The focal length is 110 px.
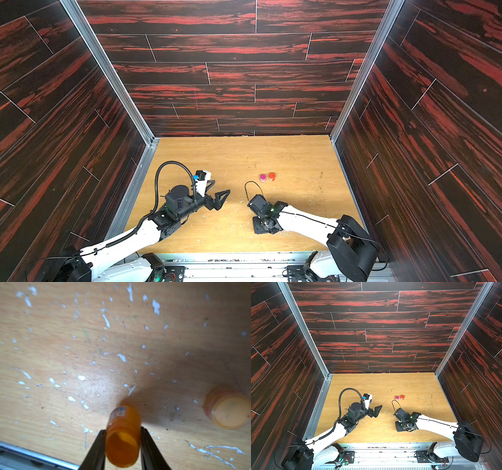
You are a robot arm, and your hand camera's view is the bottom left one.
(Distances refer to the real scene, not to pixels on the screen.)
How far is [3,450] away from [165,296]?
1.048 ft

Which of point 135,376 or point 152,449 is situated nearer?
point 152,449

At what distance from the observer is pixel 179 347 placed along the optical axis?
9.7 centimetres

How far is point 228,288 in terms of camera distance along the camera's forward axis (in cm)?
8.4

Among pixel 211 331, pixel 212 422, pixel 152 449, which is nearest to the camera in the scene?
pixel 152 449

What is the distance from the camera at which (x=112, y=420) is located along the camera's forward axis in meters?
0.089

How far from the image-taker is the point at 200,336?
93mm

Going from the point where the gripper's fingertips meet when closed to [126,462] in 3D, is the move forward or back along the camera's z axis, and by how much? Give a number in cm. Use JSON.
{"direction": "back", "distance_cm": 1.8}

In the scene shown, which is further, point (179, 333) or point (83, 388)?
point (83, 388)

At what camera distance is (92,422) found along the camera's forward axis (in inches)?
4.96

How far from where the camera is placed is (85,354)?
0.349 ft

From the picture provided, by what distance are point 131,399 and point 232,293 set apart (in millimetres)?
115

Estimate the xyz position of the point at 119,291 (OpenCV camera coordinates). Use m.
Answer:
(-0.005, -0.068, 0.090)

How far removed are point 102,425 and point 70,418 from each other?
4.2 cm

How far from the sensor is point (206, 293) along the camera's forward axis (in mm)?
85

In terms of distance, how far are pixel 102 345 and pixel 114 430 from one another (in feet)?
0.237

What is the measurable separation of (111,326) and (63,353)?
5.8 cm

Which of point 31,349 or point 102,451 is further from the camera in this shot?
point 31,349

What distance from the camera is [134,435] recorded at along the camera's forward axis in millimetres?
79

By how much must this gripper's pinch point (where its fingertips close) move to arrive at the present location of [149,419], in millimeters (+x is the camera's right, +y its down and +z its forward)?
(31, -5, 22)

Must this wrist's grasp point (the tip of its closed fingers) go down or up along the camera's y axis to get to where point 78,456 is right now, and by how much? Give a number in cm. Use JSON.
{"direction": "down", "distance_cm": 5.3}

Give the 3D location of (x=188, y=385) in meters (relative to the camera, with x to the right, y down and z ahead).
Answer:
(0.060, 0.008, 0.105)

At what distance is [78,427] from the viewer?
5.13 inches

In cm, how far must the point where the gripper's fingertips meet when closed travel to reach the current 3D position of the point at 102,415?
3.5

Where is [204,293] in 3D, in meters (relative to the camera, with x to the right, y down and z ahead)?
(0.062, -0.061, 0.086)

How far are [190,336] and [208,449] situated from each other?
0.378 feet

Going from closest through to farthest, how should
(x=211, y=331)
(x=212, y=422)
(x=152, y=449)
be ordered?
1. (x=152, y=449)
2. (x=211, y=331)
3. (x=212, y=422)
